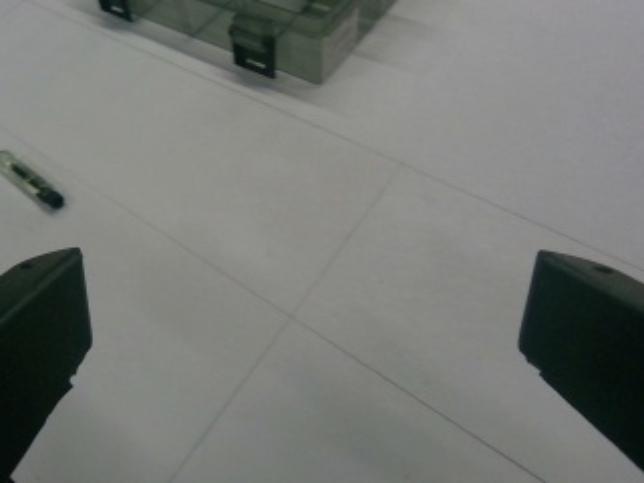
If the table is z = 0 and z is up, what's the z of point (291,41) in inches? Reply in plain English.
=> It's 1.1 inches up.
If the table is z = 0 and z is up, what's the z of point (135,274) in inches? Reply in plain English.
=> It's 0.0 inches up.
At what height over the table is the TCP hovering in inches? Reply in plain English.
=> I'd estimate 2.7 inches.
